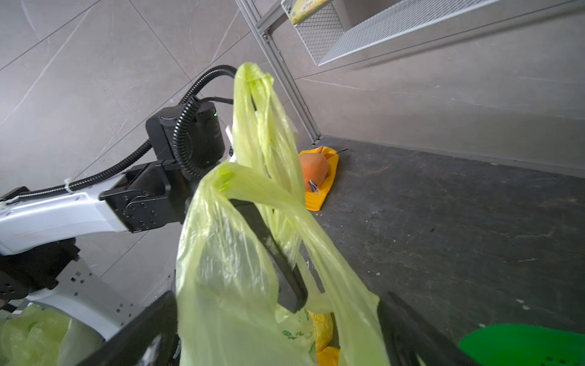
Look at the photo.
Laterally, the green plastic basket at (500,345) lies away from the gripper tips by 20 centimeters to the right.
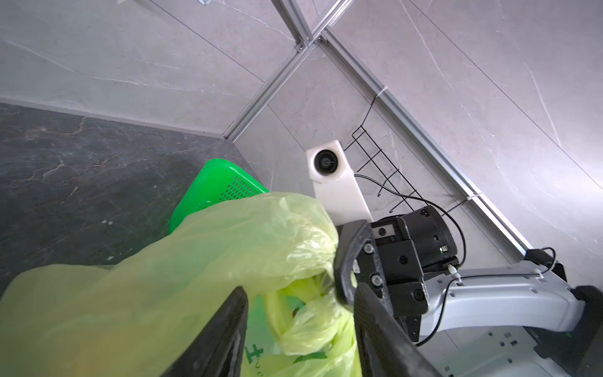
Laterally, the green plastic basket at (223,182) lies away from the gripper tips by 17 centimeters to the left.
